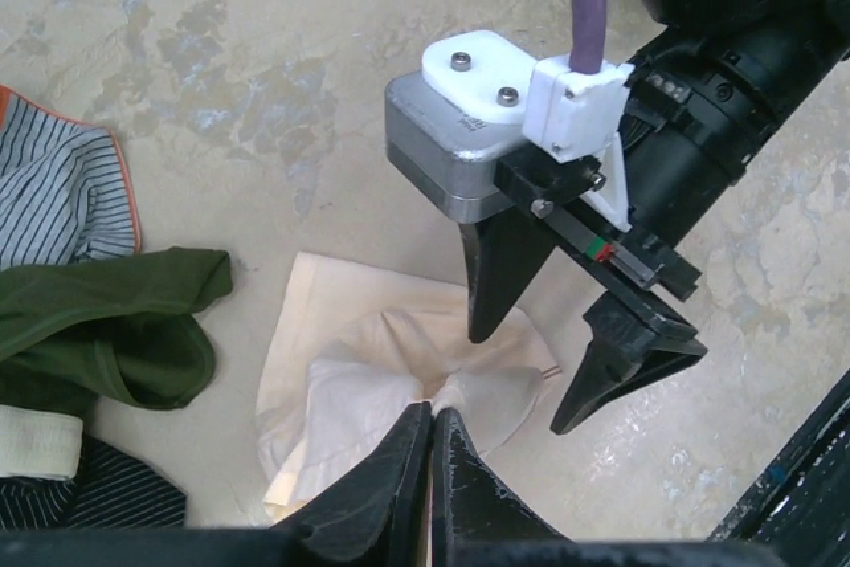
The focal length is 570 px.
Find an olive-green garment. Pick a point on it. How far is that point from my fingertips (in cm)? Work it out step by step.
Where the fingertips would meet: pixel (434, 415), depth ≈ 14.8 cm
Olive-green garment: pixel (36, 337), depth ≈ 30.5 cm
Forward = object depth − fingertip depth = 30.5 − 14.8 = 15.7 cm
Right of the fingertips ≈ -22.3 cm
Down from the fingertips ≈ -1.5 cm
Distance = √(forward² + right² + down²) = √(15.7² + (-22.3)² + (-1.5)²) = 27.3 cm
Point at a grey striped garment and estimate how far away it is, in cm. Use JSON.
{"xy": [12, 188], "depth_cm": 35.7}
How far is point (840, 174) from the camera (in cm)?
43.1
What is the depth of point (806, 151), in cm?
43.1
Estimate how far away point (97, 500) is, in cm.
36.6
